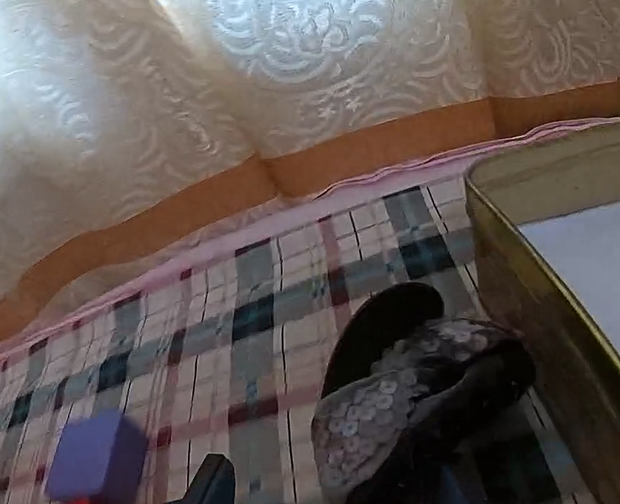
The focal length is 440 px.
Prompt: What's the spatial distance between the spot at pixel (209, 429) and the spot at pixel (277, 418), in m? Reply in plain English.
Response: The 3D distance between the spot at pixel (209, 429) and the spot at pixel (277, 418) comes to 0.029 m.

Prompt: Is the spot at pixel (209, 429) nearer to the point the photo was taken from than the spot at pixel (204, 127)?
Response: yes

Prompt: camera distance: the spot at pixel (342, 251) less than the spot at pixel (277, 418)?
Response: no

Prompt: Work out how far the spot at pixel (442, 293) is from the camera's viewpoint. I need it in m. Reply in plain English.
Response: From where the picture was taken, the spot at pixel (442, 293) is about 0.174 m away.

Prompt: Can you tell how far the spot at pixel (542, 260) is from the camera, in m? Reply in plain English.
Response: In this image, the depth of the spot at pixel (542, 260) is roughly 0.099 m.

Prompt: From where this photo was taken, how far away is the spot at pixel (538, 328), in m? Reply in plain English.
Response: In camera coordinates, the spot at pixel (538, 328) has a depth of 0.111 m.

